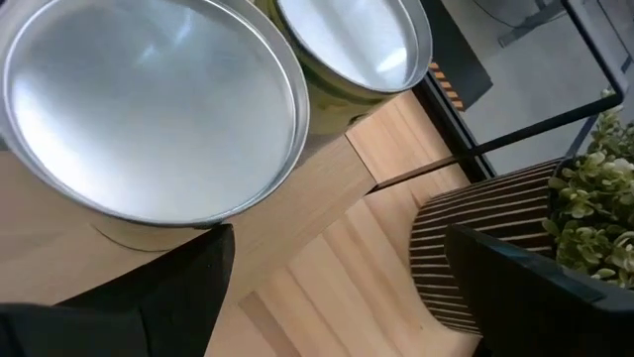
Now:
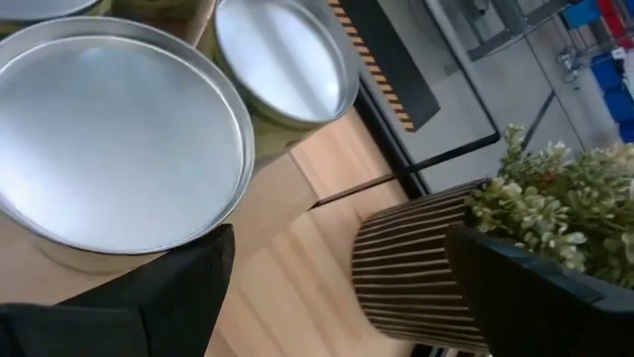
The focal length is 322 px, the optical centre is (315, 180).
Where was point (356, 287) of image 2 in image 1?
[415, 277]
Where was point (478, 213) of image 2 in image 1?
[572, 196]
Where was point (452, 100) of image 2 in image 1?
[506, 75]
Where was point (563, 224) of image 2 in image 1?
out of view
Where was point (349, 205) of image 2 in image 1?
[407, 190]
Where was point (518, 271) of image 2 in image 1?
on the gripper
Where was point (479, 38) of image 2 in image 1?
[540, 2]
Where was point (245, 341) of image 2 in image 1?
[303, 332]
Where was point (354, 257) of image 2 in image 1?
[412, 245]
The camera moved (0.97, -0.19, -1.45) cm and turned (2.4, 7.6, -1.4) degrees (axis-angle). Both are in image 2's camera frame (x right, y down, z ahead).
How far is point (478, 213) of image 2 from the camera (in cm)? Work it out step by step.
In image 1: (572, 196)
Lens distortion: small
With the camera's turn undone = (572, 196) rotated by (-2.4, -7.6, 1.4) degrees = (509, 213)
Shift in x = 509 - 478 = 31 px
Pixels from centre = 509 - 315 = 194 px
Depth = (focal length * move right - pixels from centre * move ahead) / shift = (322 * 0.97 - 194 * (-1.45)) / 31 = (312.34 - (-281.3)) / 31 = 593.64 / 31 = 19.1 cm
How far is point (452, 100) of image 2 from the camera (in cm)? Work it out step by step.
In image 1: (506, 75)
Lens distortion: small
With the camera's turn undone = (506, 75) rotated by (-2.4, -7.6, 1.4) degrees = (452, 100)
Shift in x = 452 - 452 = 0 px, too small to triangulate
Depth ≈ 243.1 cm
